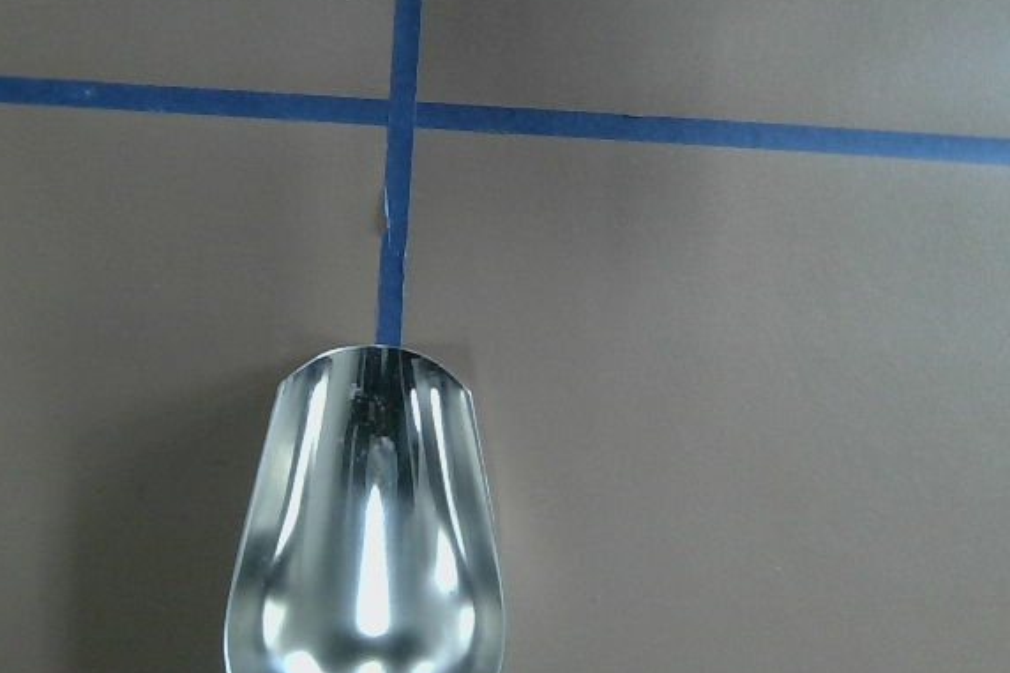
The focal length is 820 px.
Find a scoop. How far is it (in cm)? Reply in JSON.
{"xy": [364, 617], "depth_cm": 29.3}
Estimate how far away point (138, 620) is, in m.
0.321
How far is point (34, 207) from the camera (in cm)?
31.1
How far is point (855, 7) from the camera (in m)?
0.319
